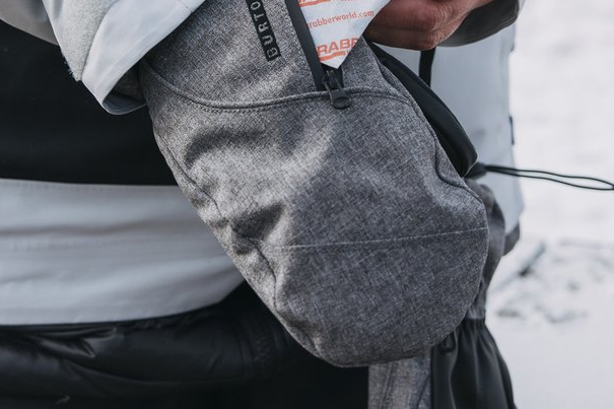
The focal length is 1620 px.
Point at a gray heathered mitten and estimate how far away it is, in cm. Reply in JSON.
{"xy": [315, 176], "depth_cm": 86.5}
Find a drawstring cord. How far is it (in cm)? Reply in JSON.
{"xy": [556, 179], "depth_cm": 113.0}
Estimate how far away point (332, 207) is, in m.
0.868
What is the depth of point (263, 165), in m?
0.876
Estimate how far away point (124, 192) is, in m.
1.040
